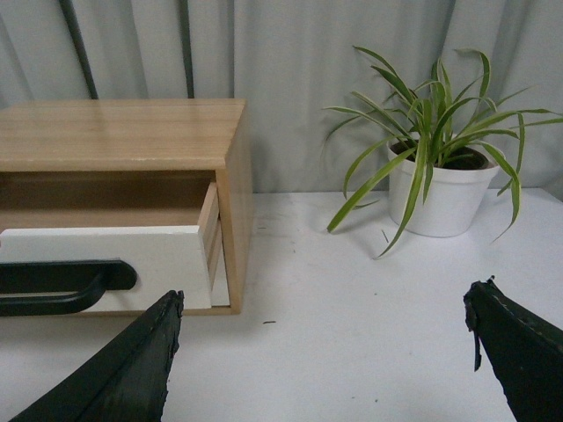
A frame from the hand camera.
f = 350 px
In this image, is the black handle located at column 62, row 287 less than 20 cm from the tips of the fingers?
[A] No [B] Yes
A
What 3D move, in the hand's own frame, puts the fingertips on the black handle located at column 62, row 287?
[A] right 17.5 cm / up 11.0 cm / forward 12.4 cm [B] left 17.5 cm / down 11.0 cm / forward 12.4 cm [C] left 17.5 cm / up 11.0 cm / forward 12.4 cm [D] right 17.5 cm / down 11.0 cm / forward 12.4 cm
B
